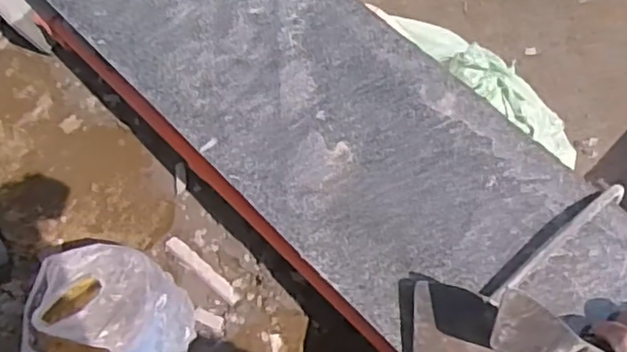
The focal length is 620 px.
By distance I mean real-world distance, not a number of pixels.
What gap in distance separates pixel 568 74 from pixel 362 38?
123.7 centimetres

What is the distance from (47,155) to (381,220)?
470mm

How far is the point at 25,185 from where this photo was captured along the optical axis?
797 mm

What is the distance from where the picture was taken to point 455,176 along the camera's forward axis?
0.533 meters

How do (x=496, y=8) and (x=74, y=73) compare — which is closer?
(x=74, y=73)

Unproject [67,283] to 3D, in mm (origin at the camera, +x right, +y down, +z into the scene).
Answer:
(-234, 103, 621)

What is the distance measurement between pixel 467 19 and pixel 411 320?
1.418m

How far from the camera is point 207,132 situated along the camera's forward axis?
59.3cm

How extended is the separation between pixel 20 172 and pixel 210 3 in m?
0.350

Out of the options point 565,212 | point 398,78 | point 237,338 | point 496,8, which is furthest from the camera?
point 496,8

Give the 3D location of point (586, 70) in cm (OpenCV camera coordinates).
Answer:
(74.6, -28.8, 163.3)

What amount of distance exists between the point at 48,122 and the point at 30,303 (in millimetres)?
289

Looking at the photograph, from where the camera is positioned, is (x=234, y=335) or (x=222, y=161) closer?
(x=222, y=161)

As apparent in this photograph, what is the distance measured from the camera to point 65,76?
0.823 metres

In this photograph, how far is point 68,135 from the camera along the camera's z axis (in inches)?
31.49

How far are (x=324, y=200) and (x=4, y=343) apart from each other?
1.357ft

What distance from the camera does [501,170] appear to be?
0.525 m

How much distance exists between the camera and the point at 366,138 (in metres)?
0.558

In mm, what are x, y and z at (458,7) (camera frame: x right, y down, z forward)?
(419, -483, 1752)

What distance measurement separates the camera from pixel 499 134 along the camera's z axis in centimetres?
53.5

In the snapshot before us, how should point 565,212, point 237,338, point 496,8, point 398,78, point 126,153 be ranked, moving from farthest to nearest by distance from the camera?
point 496,8, point 126,153, point 237,338, point 398,78, point 565,212

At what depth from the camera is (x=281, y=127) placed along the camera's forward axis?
1.894 feet

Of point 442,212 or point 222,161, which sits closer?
point 442,212
